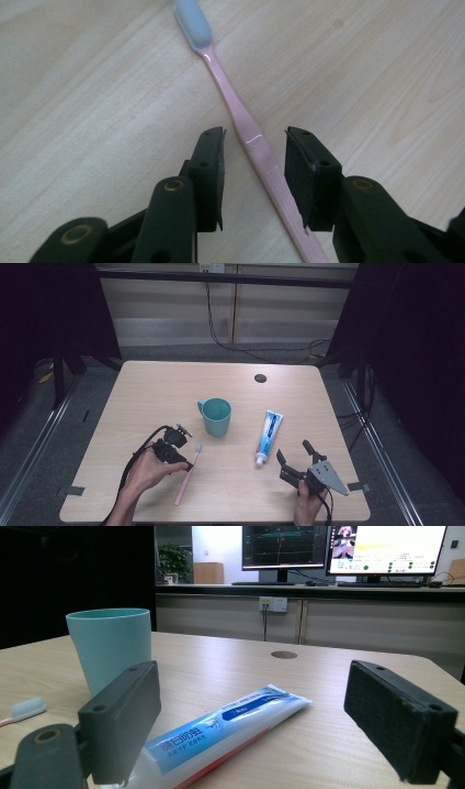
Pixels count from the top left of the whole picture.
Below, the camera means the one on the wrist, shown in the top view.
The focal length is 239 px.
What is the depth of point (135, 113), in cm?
12.3
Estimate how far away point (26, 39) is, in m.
0.114
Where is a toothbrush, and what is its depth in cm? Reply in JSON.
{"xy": [241, 109], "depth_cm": 13.3}
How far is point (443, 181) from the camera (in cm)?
15.9
